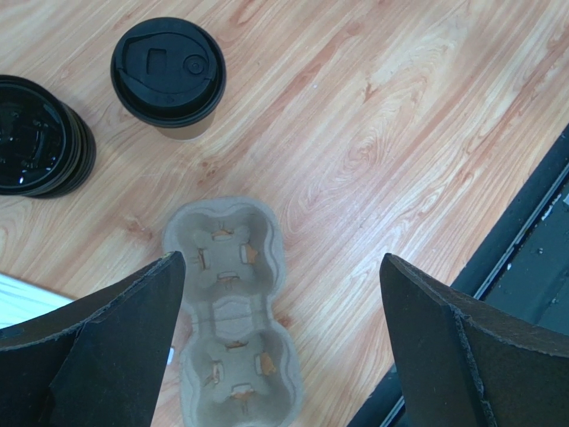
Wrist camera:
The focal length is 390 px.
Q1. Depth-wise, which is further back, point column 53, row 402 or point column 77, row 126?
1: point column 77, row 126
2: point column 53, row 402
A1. 1: point column 77, row 126

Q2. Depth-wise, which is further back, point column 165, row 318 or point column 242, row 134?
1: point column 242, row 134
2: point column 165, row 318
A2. 1: point column 242, row 134

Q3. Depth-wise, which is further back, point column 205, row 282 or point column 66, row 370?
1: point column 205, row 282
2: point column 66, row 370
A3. 1: point column 205, row 282

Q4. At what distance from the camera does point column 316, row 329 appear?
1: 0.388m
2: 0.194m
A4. 1: 0.388m

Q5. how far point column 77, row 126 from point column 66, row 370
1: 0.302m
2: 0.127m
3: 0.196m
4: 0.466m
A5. 1: 0.302m

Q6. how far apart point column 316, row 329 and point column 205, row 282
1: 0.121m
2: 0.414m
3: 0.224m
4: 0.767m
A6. 1: 0.121m

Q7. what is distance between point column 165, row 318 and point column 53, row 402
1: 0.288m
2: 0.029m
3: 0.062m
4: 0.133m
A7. 3: 0.062m

